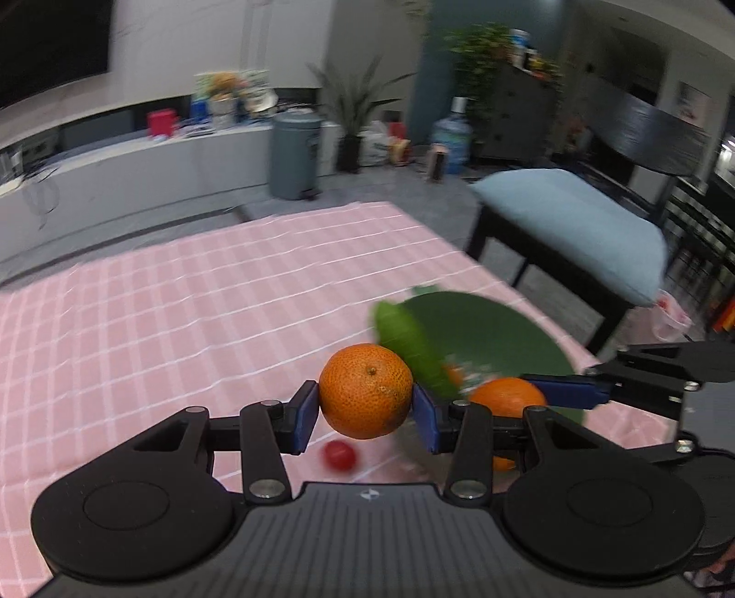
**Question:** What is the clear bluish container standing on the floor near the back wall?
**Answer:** It looks like a large water bottle.

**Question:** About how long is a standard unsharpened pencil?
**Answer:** A standard unsharpened pencil is about 19 centimetres long.

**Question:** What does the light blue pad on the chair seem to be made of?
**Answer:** It seems to be made of fabric with soft padding inside.

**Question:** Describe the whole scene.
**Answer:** A black gripper with blue fingertips holds a round fruit above a table with a checked cloth, and another gripper reaches in from the right. A bowl of produce sits on the table next to a chair with a pale blue cushion. Behind them are a long white ledge, a grey bin and some potted plants.

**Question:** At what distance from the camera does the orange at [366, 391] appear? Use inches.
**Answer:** 5.4 inches

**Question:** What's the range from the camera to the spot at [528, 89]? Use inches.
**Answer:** 89.5 inches

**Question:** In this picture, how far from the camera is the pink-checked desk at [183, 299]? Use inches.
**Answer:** 15.0 inches

